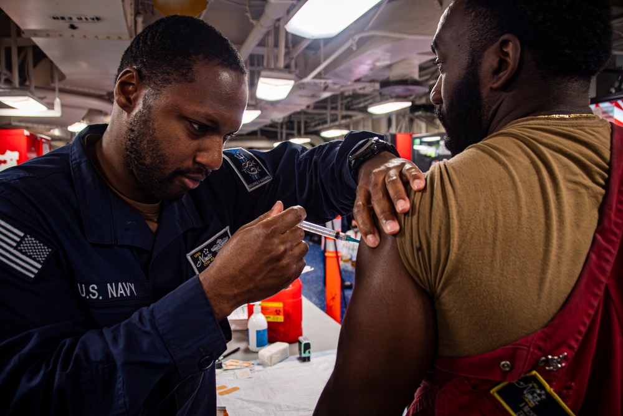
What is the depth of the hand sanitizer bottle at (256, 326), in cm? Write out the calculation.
Edges: (257, 302), (257, 352)
Real span ≈ 23.7 cm
Span in the image = 352 - 302 = 50 px
Focal length ≈ 380 px
Distance from the camera = focal length · real span / span in the image = 380 · 23.7 / 50 = 180.1 cm
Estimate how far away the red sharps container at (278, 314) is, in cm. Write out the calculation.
Edges: (296, 279), (296, 341)
Real span ≈ 31.2 cm
Span in the image = 341 - 279 = 62 px
Distance from the camera = focal length · real span / span in the image = 380 · 31.2 / 62 = 191.2 cm
